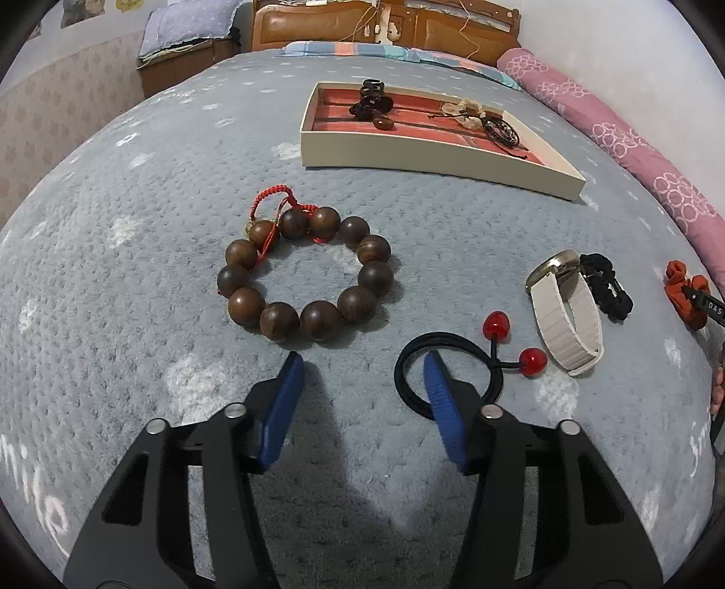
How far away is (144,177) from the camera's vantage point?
0.694ft

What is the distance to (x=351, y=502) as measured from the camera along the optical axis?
0.286ft

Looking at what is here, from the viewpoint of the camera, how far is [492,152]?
0.23m

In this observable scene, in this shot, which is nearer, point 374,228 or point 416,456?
point 416,456

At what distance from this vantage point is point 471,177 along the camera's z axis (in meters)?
0.25

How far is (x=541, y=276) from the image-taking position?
14.7cm

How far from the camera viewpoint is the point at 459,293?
15.8 cm

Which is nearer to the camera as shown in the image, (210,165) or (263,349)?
(263,349)

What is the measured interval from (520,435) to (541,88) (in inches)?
63.30

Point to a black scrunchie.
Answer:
(605, 286)

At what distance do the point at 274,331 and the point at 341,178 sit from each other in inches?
5.98

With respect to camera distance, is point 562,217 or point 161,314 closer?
point 161,314

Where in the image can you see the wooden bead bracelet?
[306,279]

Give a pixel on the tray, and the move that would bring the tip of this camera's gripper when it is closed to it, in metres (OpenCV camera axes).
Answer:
(431, 152), offset (0.062, -0.157, 0.096)

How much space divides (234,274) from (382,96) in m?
0.33

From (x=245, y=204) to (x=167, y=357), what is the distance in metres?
0.12

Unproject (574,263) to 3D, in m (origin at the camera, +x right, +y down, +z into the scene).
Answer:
(0.137, -0.017, 0.143)

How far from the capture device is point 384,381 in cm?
12.3

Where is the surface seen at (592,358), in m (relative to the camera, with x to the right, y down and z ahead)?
(0.128, 0.039, 0.113)

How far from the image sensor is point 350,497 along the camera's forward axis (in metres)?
0.09

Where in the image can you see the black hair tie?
(496, 381)

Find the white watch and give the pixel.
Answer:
[567,308]
